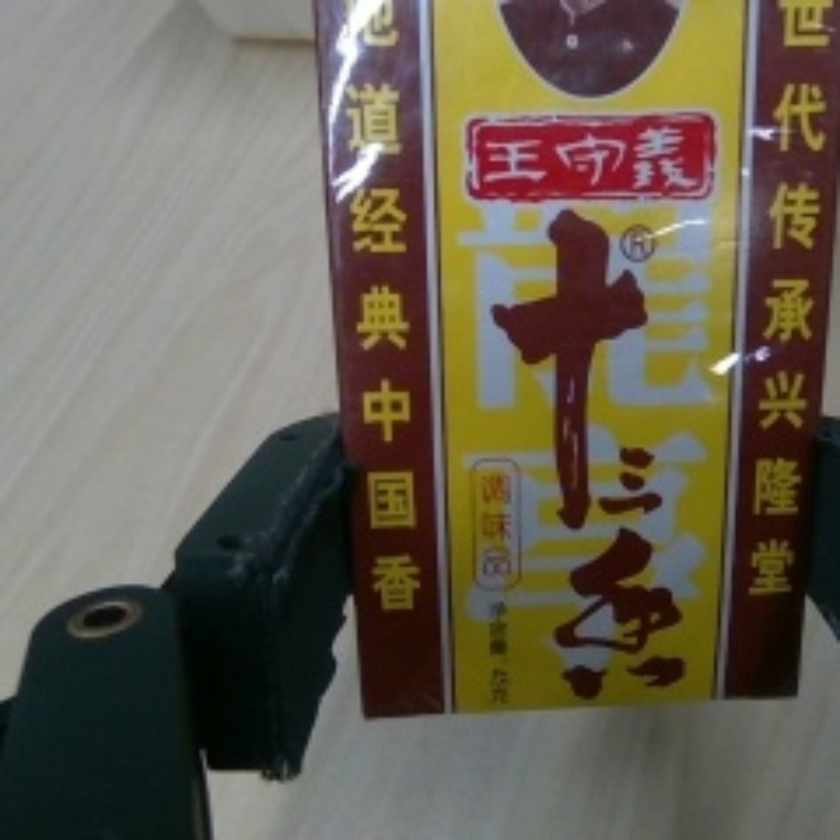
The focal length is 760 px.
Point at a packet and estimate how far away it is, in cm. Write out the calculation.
Position in the image: (586, 148)
Endpoints: (337, 358), (820, 358)
Apparent size = 820 - 337 = 483 px
Physical size ~ 5.4 cm
Depth = focal length * physical size / apparent size = 760 * 5.4 / 483 = 8.5 cm
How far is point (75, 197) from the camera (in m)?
0.31
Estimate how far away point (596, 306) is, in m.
0.08
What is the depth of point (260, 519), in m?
0.07
